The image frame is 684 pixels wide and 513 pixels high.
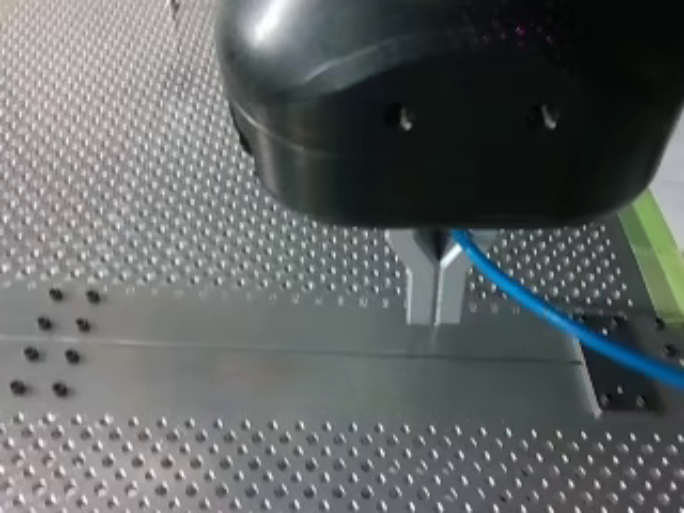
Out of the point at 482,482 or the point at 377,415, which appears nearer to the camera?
the point at 482,482

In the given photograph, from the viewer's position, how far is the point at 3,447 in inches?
18.33

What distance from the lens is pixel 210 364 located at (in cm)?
52.2

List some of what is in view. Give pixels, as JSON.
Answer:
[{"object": "cable", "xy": [614, 353]}]

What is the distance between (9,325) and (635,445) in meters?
0.504

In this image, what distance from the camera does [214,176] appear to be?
68.3 cm

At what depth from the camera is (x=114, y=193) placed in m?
0.654

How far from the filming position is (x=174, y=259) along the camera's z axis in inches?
23.56

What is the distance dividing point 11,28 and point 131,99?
0.219m

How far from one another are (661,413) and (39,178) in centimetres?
60.9

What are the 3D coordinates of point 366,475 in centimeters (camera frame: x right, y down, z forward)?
(1.8, 15.7, 46.2)

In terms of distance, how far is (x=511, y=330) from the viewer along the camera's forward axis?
0.564 metres

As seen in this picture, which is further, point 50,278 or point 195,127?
point 195,127

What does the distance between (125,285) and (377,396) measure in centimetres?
23.9

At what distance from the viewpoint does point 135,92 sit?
774 mm

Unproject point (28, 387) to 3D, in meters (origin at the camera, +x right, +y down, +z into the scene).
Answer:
(-0.232, 0.098, 0.499)

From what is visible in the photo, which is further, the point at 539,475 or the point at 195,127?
the point at 195,127

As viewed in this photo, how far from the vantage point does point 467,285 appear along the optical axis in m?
0.599
